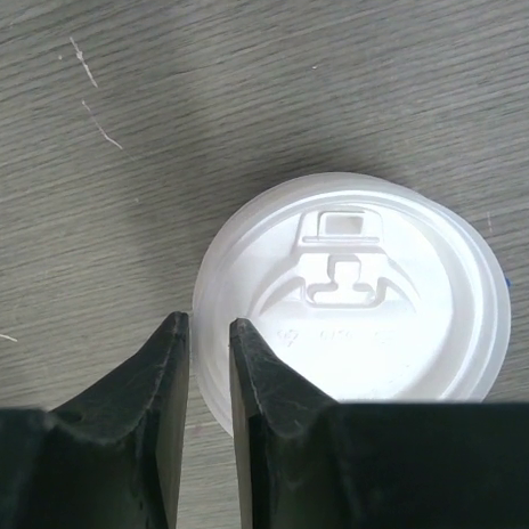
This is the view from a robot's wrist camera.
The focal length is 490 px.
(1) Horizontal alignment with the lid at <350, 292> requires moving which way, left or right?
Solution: right
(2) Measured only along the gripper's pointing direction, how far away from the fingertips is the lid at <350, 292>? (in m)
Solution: 0.012
